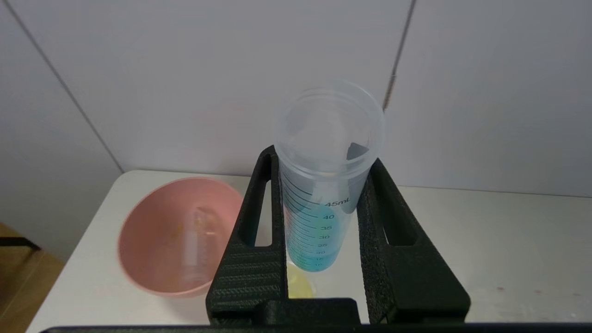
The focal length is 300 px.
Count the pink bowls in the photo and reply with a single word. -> One
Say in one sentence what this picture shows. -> A black gripper is holding a clear plastic container with measurement markings and a blue tint in its lower part, above a white surface with a pink bowl on it.
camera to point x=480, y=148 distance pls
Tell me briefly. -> About 0.397 meters from the camera.
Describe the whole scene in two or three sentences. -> Two black gripper fingers hold a translucent container with printed volume markings, its lower part looking light blue. Behind it, a white tabletop holds a round pink bowl with a clear object inside, and a pale yellow item is partly hidden behind the container. Plain whitish panels stand behind the table, and a bit of brown floor shows at the lower left.
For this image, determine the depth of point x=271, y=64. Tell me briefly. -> Estimated at 0.326 meters.
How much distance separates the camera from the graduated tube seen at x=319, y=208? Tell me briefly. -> Looks like 0.108 meters.
